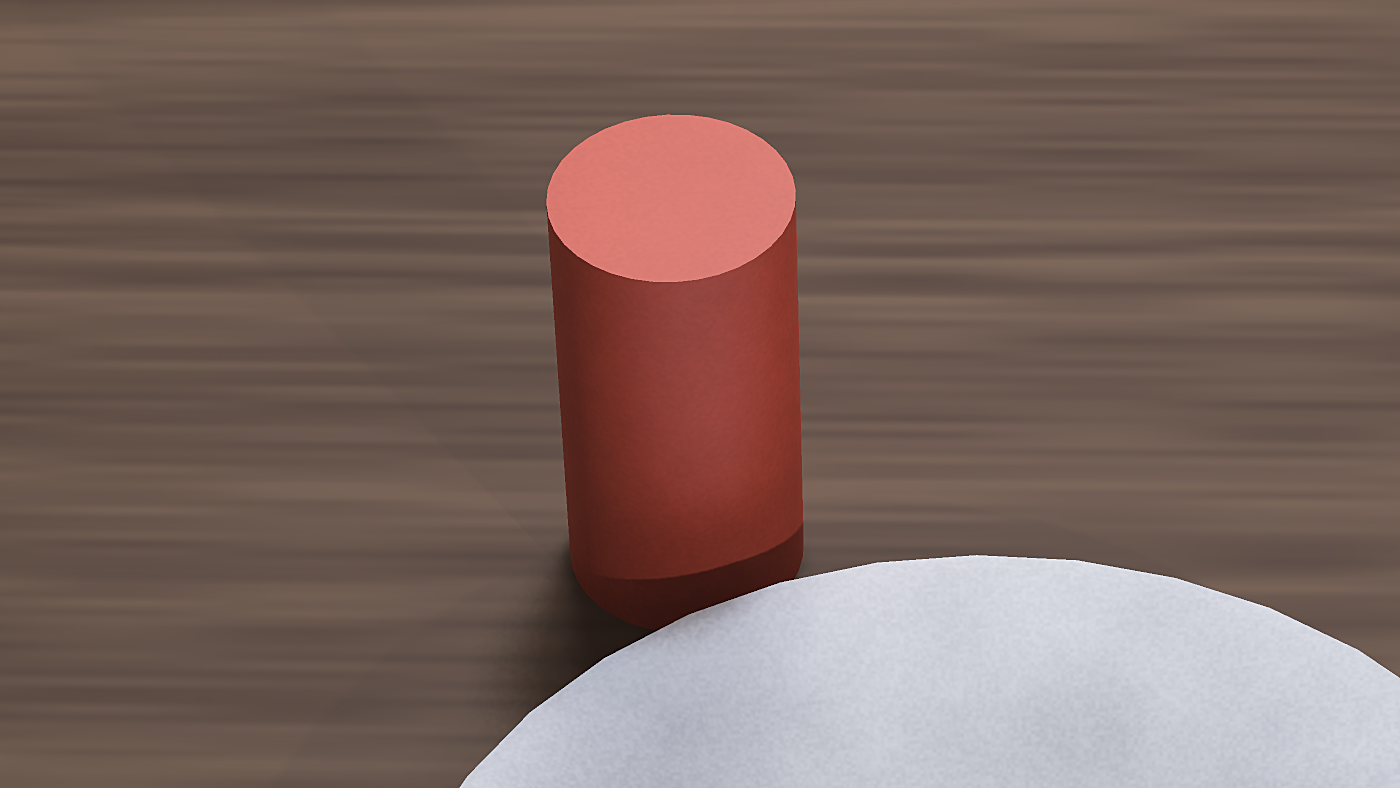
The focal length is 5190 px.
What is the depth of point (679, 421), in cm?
67.4
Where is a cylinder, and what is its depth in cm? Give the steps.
Position in the image: (677, 365)
Opposite edges: (665, 115), (698, 610)
Apparent size = sqrt((698 - 665)**2 + (610 - 115)**2) = 496 px
True size ~ 6.9 cm
Distance from the camera = focal length * true size / apparent size = 5190 * 6.9 / 496 = 72.2 cm
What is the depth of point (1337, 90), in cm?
77.8
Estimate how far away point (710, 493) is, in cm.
68.4
